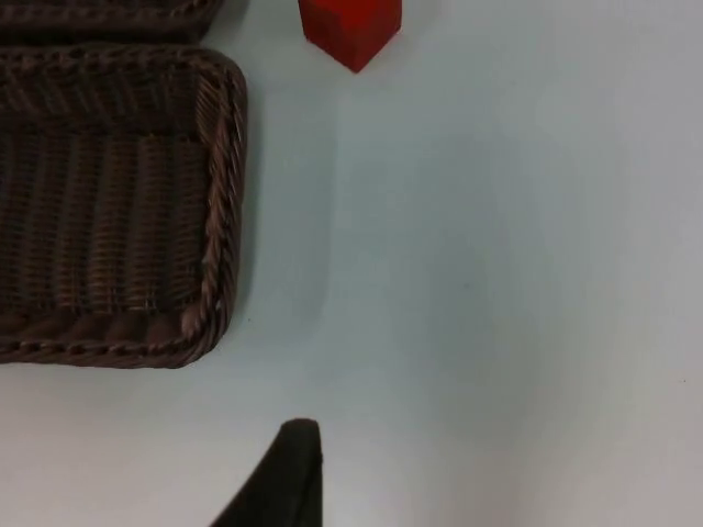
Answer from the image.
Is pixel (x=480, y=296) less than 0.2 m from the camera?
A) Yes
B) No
B
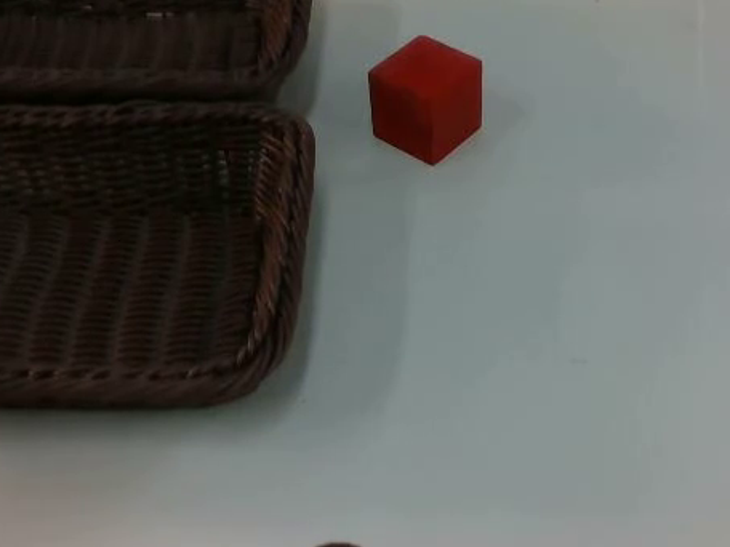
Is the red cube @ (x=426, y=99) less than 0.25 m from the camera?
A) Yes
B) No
B
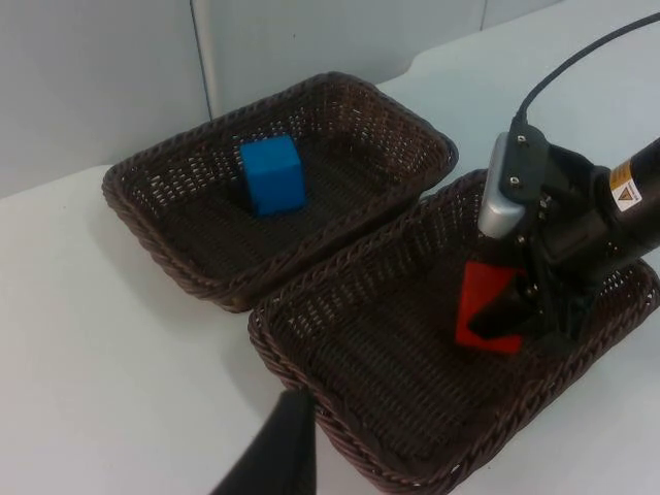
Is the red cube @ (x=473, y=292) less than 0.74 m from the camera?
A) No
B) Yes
B
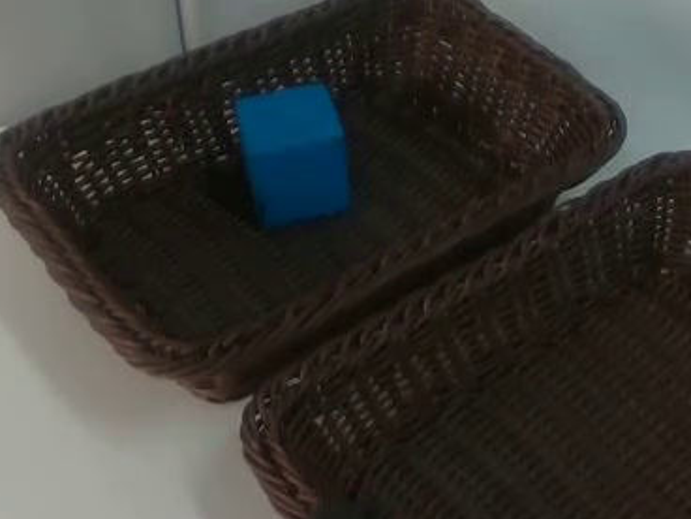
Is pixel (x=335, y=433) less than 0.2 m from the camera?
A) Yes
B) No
B
